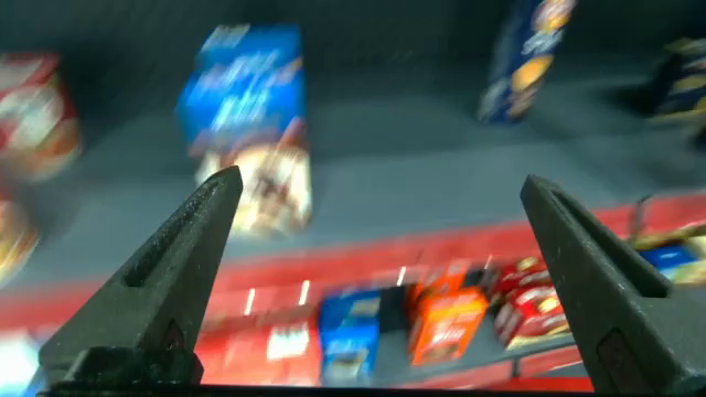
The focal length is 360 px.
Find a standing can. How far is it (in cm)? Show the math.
Position in the image: (525, 61)
Edges: (496, 46), (547, 68)
Size in the image = sqrt((547 - 496)^2 + (68 - 46)^2) = 56 px
True size ≈ 7.3 cm
Depth = focal length * true size / size in the image = 360 * 7.3 / 56 = 46.9 cm
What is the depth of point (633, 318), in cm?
7.7
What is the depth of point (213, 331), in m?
0.54
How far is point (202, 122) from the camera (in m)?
0.29
